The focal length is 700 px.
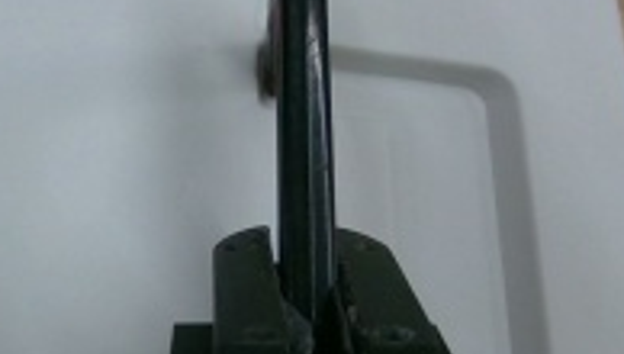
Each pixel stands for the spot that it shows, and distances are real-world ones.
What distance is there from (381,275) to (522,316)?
3.92 inches

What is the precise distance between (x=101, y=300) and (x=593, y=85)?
0.15 meters

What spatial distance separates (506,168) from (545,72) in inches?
1.35

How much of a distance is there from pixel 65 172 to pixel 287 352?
0.326 ft

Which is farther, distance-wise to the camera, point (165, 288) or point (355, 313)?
point (165, 288)

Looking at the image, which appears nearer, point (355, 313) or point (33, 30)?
point (355, 313)

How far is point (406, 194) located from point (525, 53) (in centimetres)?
6.0

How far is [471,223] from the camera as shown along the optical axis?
0.18 meters

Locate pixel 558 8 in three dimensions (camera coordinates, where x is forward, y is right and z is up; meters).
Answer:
(0.220, 0.071, 0.049)

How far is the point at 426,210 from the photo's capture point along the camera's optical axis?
18.3cm

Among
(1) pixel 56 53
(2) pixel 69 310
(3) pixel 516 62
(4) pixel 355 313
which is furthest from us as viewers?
(3) pixel 516 62

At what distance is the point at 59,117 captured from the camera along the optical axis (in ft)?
0.53

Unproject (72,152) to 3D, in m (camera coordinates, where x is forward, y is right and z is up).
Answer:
(0.160, -0.056, 0.006)

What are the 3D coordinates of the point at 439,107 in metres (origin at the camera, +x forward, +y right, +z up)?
(0.195, 0.033, 0.018)

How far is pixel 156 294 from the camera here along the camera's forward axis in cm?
15.4

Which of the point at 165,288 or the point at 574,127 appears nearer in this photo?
the point at 165,288

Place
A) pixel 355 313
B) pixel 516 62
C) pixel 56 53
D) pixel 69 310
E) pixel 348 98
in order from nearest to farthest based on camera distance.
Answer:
pixel 355 313 < pixel 69 310 < pixel 56 53 < pixel 348 98 < pixel 516 62

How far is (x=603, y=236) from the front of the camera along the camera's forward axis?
0.643ft

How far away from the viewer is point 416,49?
20.0 cm

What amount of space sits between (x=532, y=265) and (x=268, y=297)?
11.7 centimetres

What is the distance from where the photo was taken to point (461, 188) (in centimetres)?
18.8

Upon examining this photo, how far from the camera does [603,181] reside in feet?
0.67

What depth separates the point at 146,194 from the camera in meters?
0.16
